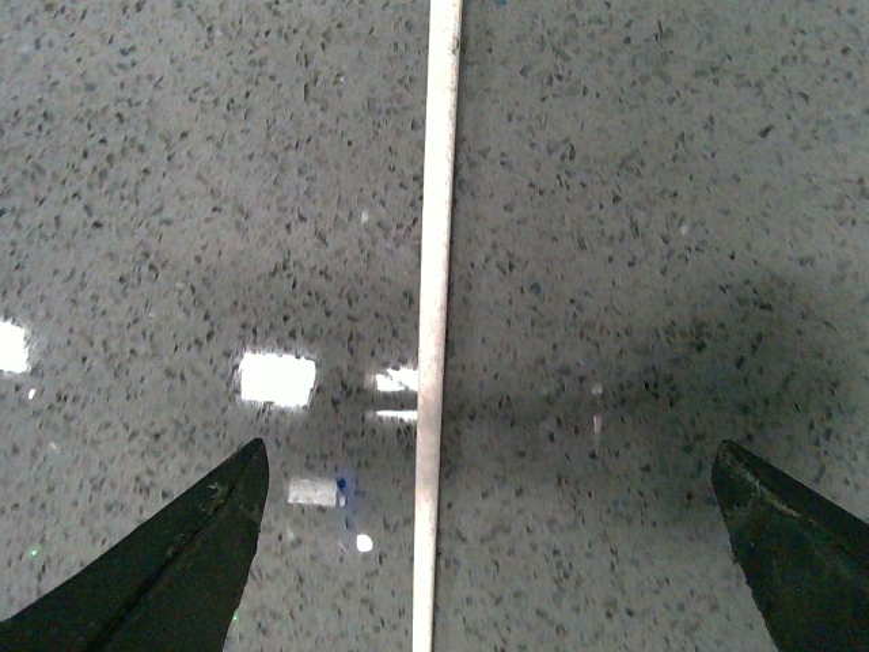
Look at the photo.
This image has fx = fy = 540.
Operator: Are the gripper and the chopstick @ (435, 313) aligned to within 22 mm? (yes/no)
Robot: Yes.
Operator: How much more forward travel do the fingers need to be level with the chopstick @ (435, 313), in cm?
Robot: About 4 cm.
